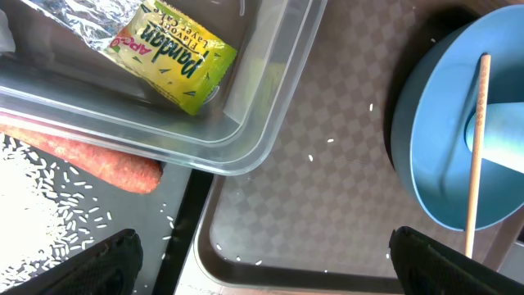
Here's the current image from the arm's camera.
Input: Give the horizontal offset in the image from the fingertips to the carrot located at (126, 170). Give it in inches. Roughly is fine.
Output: 3 in to the left.
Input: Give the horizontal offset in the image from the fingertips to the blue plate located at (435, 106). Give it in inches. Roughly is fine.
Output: 7 in to the right.
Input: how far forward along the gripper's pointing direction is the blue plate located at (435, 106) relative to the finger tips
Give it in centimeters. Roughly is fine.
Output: 19 cm.
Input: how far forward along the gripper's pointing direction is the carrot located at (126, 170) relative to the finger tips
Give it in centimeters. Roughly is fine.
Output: 8 cm.
